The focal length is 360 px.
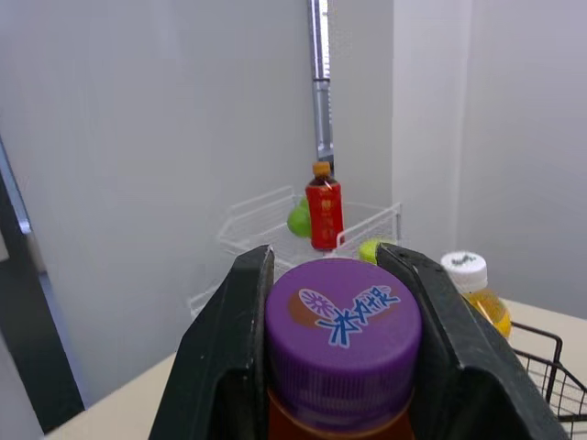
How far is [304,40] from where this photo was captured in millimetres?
963

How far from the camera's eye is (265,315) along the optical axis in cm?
7.1

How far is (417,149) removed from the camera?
89.3cm

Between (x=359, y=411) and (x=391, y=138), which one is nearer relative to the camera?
(x=359, y=411)

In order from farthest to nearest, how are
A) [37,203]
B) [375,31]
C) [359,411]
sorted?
[375,31] → [37,203] → [359,411]

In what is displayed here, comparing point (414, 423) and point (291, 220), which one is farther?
point (291, 220)

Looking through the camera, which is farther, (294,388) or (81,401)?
(81,401)

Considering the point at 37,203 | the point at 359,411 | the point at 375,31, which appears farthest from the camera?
the point at 375,31

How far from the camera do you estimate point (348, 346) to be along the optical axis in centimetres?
6.2

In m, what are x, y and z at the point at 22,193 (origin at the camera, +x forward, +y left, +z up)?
(0.570, 0.435, 0.042)

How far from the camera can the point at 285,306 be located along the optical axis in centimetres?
7.2

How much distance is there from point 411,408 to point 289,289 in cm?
3.3

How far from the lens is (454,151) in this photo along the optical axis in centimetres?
101.3

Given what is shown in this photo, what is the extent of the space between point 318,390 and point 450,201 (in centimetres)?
111.4

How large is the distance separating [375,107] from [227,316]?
2.751 ft

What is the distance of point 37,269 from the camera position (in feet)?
1.932

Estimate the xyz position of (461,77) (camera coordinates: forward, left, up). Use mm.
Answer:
(947, -443, 378)

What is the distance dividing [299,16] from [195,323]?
1.026 metres

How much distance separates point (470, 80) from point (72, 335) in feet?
3.491

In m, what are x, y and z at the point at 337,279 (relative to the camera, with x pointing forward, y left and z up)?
(0.078, -0.009, -0.013)

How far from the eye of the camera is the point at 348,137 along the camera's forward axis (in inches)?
35.67

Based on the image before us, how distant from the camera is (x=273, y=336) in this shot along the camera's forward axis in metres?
0.065

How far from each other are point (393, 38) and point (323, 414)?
83.4 centimetres
